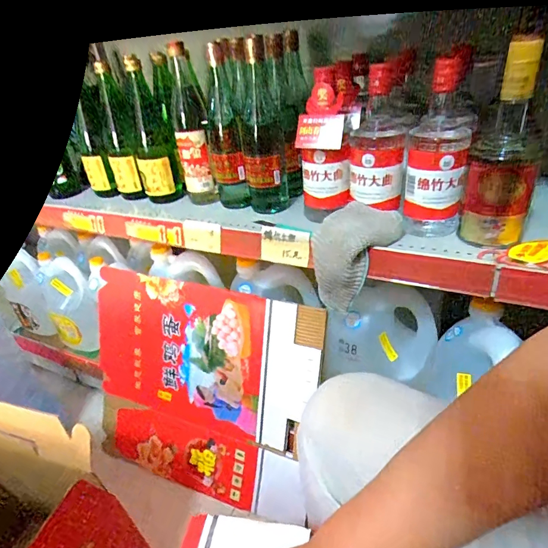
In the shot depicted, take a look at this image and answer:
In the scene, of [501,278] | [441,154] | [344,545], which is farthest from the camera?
[441,154]

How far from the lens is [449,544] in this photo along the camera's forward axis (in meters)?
0.271

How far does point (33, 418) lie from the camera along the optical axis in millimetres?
541

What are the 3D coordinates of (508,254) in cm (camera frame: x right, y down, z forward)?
(30.0, -2.5, 50.2)

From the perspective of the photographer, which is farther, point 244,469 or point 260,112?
point 244,469

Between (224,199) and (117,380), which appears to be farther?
(117,380)

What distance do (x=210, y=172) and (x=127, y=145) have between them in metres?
0.182

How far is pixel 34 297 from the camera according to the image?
103.9 cm

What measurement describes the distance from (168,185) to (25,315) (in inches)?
23.10

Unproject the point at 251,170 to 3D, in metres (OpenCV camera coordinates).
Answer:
(-0.038, -0.175, 0.666)

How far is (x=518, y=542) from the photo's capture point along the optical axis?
305 millimetres

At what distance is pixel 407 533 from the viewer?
0.280 meters

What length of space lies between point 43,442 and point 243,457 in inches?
14.35

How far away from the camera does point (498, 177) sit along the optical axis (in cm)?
49.8

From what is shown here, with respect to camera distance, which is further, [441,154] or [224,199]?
[224,199]

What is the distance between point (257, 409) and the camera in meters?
0.738

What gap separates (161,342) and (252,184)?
372 mm

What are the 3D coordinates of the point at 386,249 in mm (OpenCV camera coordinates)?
(149, -32, 520)

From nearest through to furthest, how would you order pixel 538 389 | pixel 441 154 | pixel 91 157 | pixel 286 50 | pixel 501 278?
1. pixel 538 389
2. pixel 501 278
3. pixel 441 154
4. pixel 286 50
5. pixel 91 157

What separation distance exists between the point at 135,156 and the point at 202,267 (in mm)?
248

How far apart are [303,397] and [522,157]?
49.3 cm

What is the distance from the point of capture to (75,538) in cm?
53.4

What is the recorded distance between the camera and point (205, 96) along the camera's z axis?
0.653 metres
